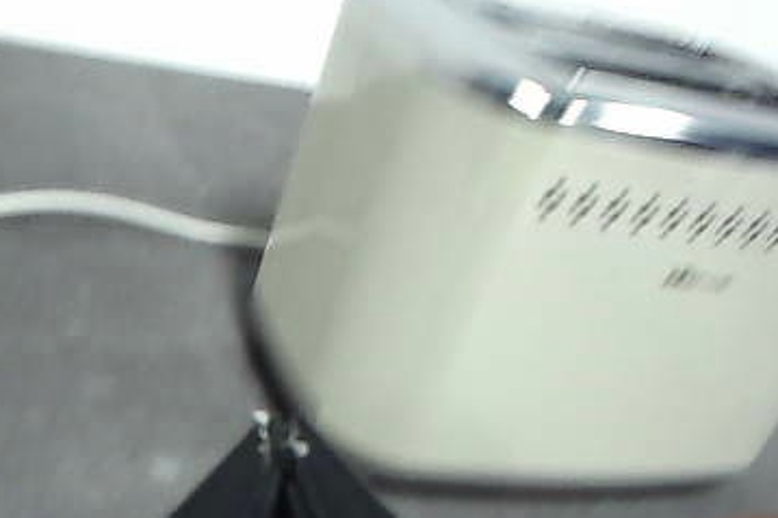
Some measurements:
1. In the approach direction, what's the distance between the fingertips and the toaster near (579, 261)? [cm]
21.9
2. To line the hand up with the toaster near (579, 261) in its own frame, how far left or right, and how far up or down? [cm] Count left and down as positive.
-10.9, 5.7
